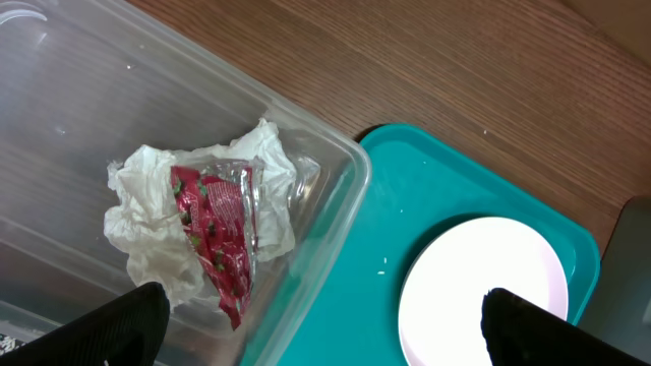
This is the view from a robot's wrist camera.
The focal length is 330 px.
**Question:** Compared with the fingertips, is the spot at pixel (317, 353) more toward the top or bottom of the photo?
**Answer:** Bottom.

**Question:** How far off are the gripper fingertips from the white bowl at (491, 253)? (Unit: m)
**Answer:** 0.299 m.

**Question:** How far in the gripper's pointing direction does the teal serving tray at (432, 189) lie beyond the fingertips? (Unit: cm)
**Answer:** 22.3 cm.

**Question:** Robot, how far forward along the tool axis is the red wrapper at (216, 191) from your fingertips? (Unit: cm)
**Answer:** 13.9 cm.

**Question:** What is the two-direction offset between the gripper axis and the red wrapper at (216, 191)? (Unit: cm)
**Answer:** 7.9 cm to the left / 3.7 cm down.

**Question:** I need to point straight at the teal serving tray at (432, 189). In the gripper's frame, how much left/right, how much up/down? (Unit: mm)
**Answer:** 106 mm to the right / 77 mm down.

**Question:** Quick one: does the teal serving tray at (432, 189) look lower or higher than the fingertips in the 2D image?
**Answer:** Higher.

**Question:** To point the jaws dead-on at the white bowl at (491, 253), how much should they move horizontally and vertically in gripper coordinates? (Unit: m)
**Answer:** 0.170 m to the right / 0.140 m down.

